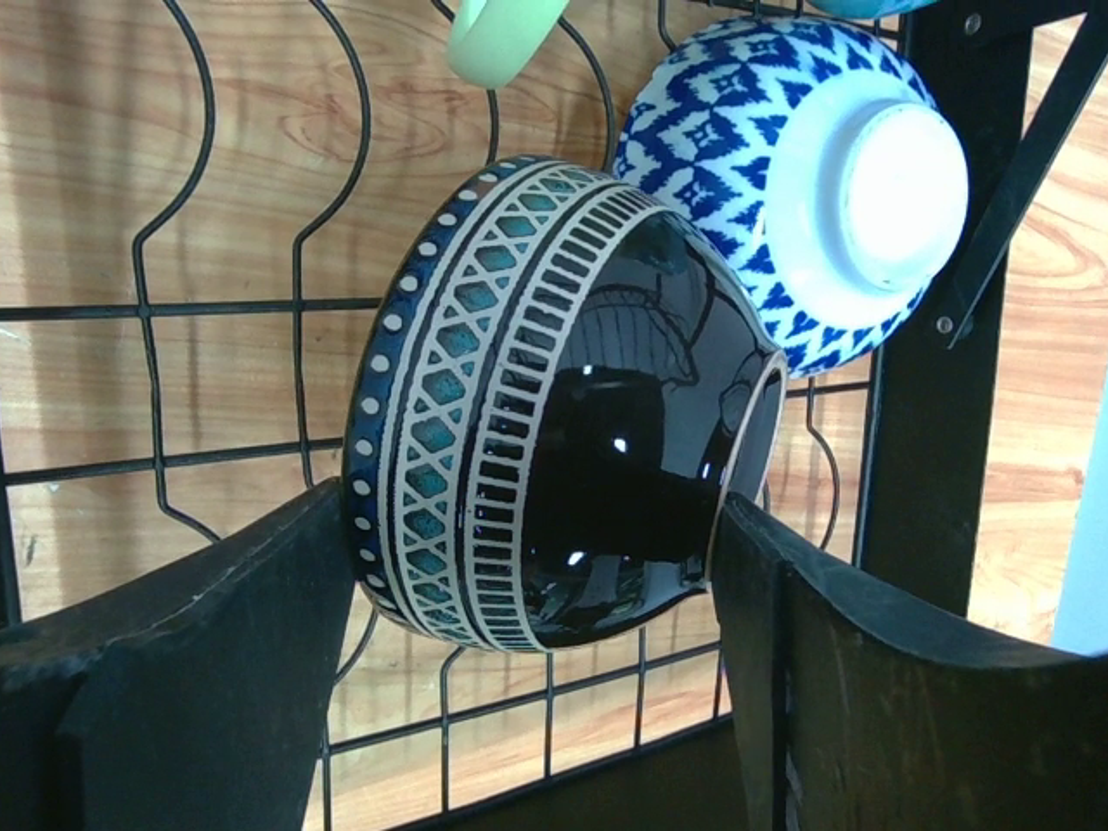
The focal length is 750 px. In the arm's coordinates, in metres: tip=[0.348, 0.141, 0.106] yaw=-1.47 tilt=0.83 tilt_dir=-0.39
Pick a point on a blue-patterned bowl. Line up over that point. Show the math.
Blue-patterned bowl: at (786, 137)
Spot straight below the gripper: (532, 500)
Offset right in the image ≈ 0.084 m
Offset up in the image ≈ 0.080 m
Image right, in the arm's axes = (cos(yaw), sin(yaw)) = (cos(-1.47), sin(-1.47)) = (0.101, -0.995)
Image up, in the arm's axes = (-sin(yaw), cos(yaw)) = (0.995, 0.101)
Move = offset right · image right + offset up · image up = 0.084 · (0.101, -0.995) + 0.080 · (0.995, 0.101) = (0.088, -0.075) m
New position = tip + move = (0.348, 0.141) + (0.088, -0.075) = (0.436, 0.066) m
Distance to move = √(0.088² + (-0.075)²) = 0.116 m
Already lined up (within 0.02 m)? 0.116 ≥ 0.02, so no
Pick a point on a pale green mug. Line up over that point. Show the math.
Pale green mug: at (480, 64)
Spot straight below the gripper: (532, 500)
Offset right in the image ≈ 0.003 m
Offset up in the image ≈ 0.090 m
Image right, in the arm's axes = (cos(yaw), sin(yaw)) = (cos(-1.47), sin(-1.47)) = (0.101, -0.995)
Image up, in the arm's axes = (-sin(yaw), cos(yaw)) = (0.995, 0.101)
Move = offset right · image right + offset up · image up = 0.003 · (0.101, -0.995) + 0.090 · (0.995, 0.101) = (0.090, 0.006) m
New position = tip + move = (0.348, 0.141) + (0.090, 0.006) = (0.438, 0.147) m
Distance to move = √(0.090² + 0.006²) = 0.090 m
Already lined up (within 0.02 m)? 0.090 ≥ 0.02, so no
